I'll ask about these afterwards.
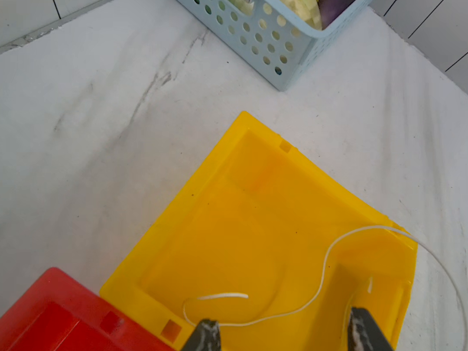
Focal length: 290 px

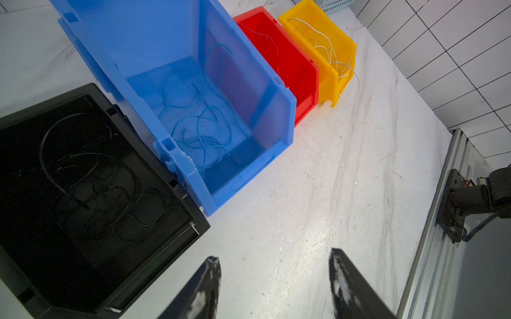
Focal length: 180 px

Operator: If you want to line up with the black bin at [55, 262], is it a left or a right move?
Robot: left
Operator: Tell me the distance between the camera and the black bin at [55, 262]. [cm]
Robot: 15.1 centimeters
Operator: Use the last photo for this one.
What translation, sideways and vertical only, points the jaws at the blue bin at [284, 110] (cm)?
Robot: 2.6 centimeters right and 3.8 centimeters up
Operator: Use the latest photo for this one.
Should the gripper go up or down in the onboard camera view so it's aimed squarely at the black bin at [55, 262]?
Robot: down
